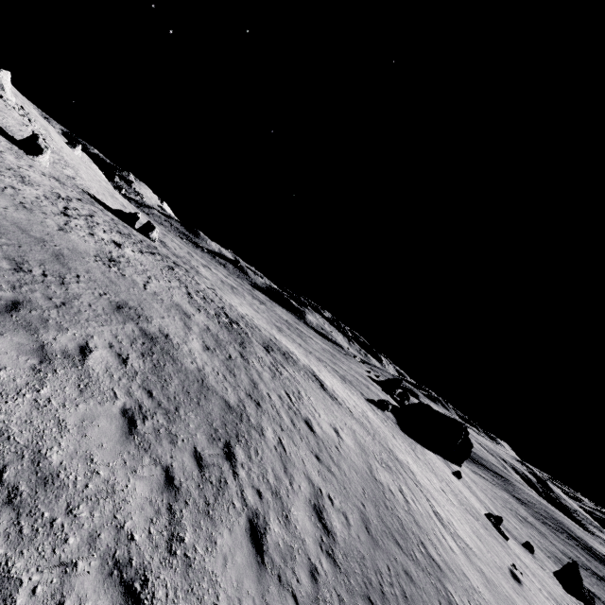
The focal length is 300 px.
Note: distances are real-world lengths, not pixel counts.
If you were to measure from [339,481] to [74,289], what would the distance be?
486 inches

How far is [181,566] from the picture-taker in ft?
18.1

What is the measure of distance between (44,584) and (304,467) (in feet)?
27.5

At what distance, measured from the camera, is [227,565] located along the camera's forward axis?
6.14 m

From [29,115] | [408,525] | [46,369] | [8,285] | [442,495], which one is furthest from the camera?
[29,115]

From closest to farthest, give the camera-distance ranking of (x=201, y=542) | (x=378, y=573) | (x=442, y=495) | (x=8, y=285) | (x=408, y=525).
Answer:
(x=201, y=542), (x=8, y=285), (x=378, y=573), (x=408, y=525), (x=442, y=495)

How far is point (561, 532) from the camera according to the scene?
234ft

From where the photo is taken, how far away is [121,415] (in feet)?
23.8

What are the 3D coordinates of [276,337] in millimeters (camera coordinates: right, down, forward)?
(-2874, 3814, 33438)

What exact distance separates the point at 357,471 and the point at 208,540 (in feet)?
33.3

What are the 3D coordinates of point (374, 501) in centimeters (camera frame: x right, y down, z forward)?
(316, 870, 1323)

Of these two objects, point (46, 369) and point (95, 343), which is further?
point (95, 343)

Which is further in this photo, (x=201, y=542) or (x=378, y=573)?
(x=378, y=573)

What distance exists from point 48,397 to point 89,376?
128 centimetres

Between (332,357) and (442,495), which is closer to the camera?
(442,495)

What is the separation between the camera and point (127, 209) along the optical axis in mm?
59625

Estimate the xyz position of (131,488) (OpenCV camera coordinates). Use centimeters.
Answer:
(-338, 368, 599)

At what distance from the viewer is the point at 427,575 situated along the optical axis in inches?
445

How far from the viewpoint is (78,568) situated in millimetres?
4438

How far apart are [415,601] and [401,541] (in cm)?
251

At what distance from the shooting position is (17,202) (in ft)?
45.8

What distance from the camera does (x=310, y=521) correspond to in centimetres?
910

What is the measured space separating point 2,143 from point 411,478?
1702 inches
